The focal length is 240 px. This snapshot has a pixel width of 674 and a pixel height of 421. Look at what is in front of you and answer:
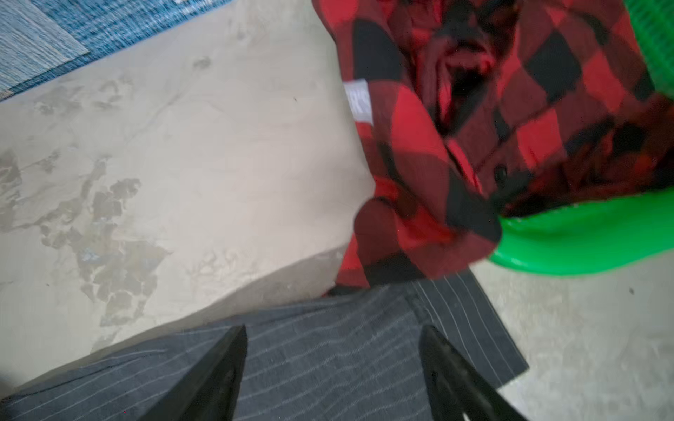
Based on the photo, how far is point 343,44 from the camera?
0.148 m

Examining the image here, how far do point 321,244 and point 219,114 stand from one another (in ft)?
0.601

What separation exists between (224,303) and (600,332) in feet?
1.033

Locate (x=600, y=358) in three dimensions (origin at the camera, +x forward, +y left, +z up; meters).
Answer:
(0.181, -0.205, -0.108)

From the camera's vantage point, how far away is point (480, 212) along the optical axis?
11.9cm

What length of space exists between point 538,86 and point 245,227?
0.859 feet

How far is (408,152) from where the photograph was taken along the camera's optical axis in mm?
129

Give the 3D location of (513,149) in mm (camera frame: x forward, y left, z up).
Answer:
(158, -120, 36)

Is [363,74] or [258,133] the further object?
[258,133]

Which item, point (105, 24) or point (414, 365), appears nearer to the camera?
point (414, 365)

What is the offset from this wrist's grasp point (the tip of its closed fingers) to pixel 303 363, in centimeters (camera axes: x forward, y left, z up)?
(10.9, 2.5, -7.5)

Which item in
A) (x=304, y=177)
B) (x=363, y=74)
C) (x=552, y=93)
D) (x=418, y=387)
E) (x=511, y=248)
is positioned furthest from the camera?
(x=304, y=177)

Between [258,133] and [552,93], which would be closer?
[552,93]

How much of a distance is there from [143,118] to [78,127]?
0.294 ft

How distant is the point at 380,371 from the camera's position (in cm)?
19.5

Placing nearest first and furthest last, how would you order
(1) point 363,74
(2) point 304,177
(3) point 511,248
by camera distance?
(3) point 511,248 → (1) point 363,74 → (2) point 304,177

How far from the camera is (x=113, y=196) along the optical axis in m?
0.266

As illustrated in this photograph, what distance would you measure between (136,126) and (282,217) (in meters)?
0.215

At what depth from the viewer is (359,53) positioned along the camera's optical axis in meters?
0.140

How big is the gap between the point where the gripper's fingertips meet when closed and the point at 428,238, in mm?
70

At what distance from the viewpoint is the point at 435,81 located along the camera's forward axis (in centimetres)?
17.2

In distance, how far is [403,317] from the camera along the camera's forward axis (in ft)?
0.660

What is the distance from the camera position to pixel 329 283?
21.7cm

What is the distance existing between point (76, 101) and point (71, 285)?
217 mm

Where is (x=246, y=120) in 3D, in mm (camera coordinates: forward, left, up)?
(264, 96, 91)

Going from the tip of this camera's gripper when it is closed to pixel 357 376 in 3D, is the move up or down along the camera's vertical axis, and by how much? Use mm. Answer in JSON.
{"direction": "down", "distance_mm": 80}

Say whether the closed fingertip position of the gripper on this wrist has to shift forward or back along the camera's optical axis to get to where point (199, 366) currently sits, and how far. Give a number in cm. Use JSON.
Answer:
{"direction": "back", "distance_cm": 2.3}
